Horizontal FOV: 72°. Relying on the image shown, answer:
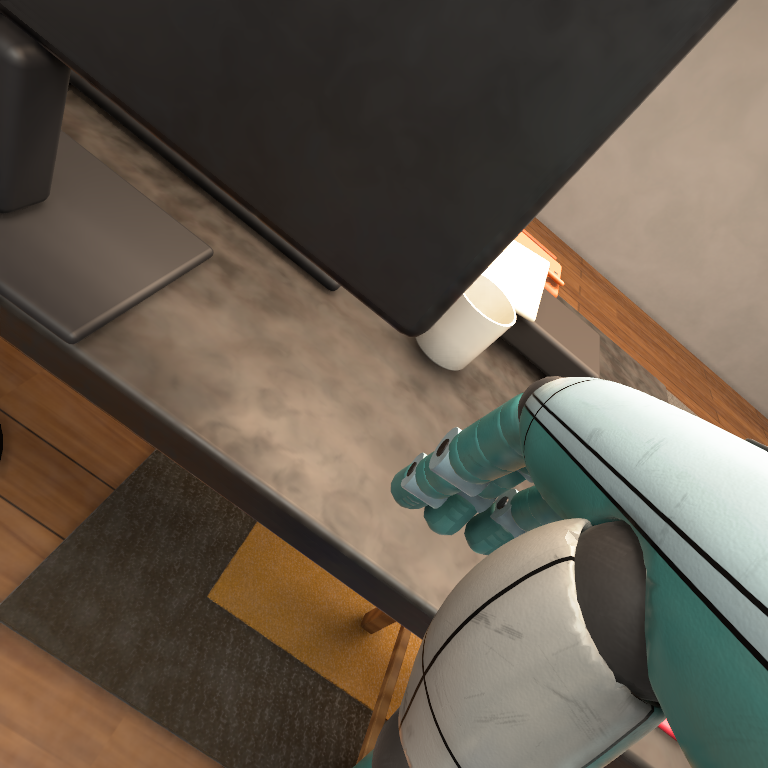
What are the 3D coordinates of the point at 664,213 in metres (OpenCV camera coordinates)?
(1.862, -1.132, 3.470)

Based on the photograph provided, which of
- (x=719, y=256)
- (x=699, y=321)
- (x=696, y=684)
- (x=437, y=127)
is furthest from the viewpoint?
(x=699, y=321)

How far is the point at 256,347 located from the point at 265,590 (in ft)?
2.589

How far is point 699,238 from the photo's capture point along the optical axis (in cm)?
348.6

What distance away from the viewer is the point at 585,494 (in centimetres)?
9.5

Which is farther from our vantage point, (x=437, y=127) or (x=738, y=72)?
(x=738, y=72)

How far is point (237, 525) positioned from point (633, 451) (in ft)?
3.824

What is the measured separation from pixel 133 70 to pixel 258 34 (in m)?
0.088

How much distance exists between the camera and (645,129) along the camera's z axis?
324.6cm

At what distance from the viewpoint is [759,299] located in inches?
140.77

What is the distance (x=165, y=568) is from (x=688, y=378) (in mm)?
3559

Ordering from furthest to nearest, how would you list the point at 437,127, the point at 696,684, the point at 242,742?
the point at 242,742, the point at 437,127, the point at 696,684

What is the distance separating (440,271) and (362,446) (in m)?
0.210

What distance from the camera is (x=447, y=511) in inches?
9.07

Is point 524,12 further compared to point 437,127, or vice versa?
point 437,127

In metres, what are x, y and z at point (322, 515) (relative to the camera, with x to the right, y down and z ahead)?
(-0.048, 0.103, 0.411)

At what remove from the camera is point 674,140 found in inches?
127.17

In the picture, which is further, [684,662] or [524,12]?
[524,12]

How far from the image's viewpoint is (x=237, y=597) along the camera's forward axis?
1.058 metres

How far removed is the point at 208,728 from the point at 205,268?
2.733ft

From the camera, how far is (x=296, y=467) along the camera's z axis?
0.424m

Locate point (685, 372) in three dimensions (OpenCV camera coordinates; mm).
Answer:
(2063, -79, 3577)

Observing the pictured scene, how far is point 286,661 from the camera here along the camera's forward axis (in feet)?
3.434
